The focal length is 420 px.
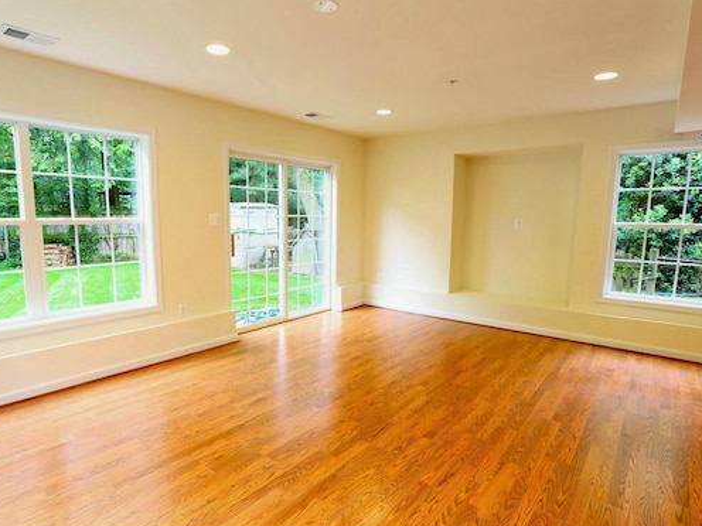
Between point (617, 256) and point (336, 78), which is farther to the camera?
point (617, 256)

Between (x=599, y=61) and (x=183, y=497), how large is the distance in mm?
3904

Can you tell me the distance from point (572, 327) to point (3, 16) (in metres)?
5.67

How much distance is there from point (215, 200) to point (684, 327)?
15.9 ft

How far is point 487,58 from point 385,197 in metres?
3.28

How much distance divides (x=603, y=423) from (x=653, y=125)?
3.12 m

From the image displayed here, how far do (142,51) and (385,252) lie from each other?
4292 millimetres

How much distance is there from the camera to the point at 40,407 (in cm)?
284

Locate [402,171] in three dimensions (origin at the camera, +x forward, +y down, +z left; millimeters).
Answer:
(6186, -1302, -720)

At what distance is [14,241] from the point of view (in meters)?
2.99

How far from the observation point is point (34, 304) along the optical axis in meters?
3.09

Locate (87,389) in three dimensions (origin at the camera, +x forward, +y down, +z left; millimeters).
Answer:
(3174, 1010, 2105)

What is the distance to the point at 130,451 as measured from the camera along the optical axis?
2.35m

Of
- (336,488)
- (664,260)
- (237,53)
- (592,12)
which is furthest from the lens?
(664,260)

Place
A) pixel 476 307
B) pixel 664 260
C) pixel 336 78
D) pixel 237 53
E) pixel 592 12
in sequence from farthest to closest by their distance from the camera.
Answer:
pixel 476 307 > pixel 664 260 > pixel 336 78 > pixel 237 53 > pixel 592 12

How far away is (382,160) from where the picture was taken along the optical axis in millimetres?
6363

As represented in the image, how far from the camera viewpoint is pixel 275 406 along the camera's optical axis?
302 cm

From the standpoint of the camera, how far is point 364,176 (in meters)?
6.52

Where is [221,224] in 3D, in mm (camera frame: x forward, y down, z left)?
(4365, -406, 1373)

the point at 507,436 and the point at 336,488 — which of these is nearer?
the point at 336,488

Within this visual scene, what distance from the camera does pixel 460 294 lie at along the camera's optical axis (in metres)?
5.83

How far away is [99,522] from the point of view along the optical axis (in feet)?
5.87

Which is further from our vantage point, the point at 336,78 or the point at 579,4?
the point at 336,78
